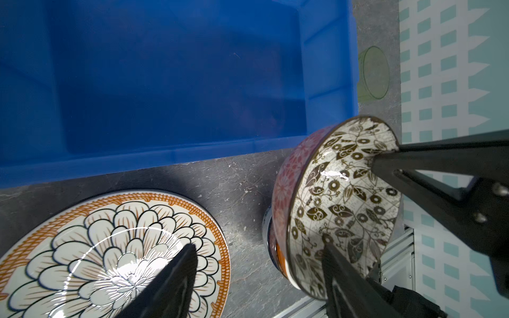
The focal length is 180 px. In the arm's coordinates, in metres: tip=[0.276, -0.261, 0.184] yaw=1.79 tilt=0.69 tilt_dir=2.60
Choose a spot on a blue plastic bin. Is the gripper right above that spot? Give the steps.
Blue plastic bin: at (136, 84)
Where the gripper would land: (192, 194)
Error right in the picture ≈ -0.064 m
Error up in the picture ≈ 0.128 m
Picture right, in the arm's axes = (cos(yaw), sin(yaw)) = (cos(1.79), sin(1.79)) = (-0.217, 0.976)
Picture up, in the arm's axes = (-sin(yaw), cos(yaw)) = (-0.976, -0.217)
Move = error right * picture right + error up * picture up = -0.064 * (-0.217, 0.976) + 0.128 * (-0.976, -0.217) = (-0.111, -0.090) m
New position = tip + move = (0.276, -0.261) + (-0.111, -0.090) = (0.165, -0.351) m
Distance to move = sqrt((-0.111)^2 + (-0.090)^2) = 0.143 m
Lined up (within 0.02 m)? 0.143 >= 0.02, so no
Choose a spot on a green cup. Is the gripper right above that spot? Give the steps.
Green cup: at (368, 70)
Where the gripper would land: (192, 194)
Error right in the picture ≈ 0.255 m
Error up in the picture ≈ 0.181 m
Picture right, in the arm's axes = (cos(yaw), sin(yaw)) = (cos(1.79), sin(1.79)) = (-0.217, 0.976)
Picture up, in the arm's axes = (-sin(yaw), cos(yaw)) = (-0.976, -0.217)
Move = error right * picture right + error up * picture up = 0.255 * (-0.217, 0.976) + 0.181 * (-0.976, -0.217) = (-0.232, 0.210) m
New position = tip + move = (0.276, -0.261) + (-0.232, 0.210) = (0.044, -0.051) m
Distance to move = sqrt((-0.232)^2 + 0.210^2) = 0.313 m
Lined up (within 0.02 m)? 0.313 >= 0.02, so no
